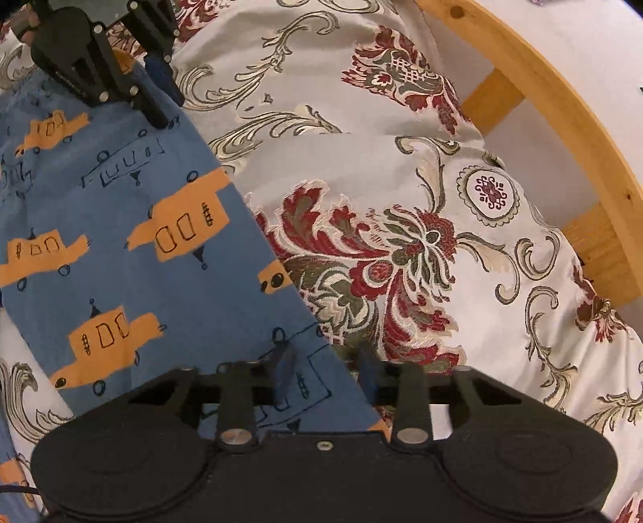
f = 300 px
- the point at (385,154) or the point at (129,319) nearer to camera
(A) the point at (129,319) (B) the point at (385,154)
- A
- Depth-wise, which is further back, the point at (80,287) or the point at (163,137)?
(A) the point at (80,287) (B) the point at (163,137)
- B
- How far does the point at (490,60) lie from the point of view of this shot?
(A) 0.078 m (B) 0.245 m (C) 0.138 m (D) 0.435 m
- B
